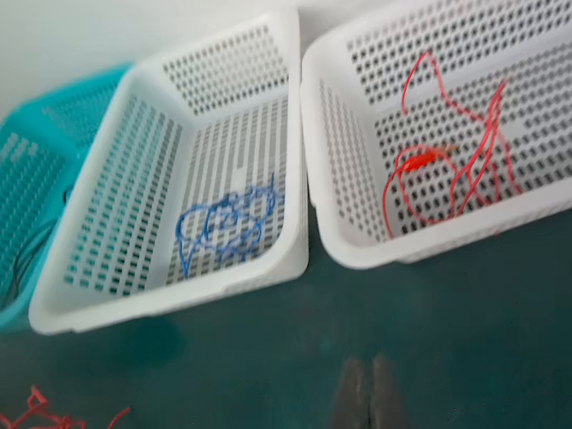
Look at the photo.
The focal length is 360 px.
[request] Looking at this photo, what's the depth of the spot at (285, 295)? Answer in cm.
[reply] About 38.7 cm.
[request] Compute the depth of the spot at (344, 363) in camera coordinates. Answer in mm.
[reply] About 325 mm.
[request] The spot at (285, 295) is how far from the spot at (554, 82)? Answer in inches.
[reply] About 13.8 in.
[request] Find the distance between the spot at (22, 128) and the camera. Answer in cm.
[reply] About 67.5 cm.
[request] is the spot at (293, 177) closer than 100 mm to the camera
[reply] No.
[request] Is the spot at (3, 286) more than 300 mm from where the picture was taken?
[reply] Yes.
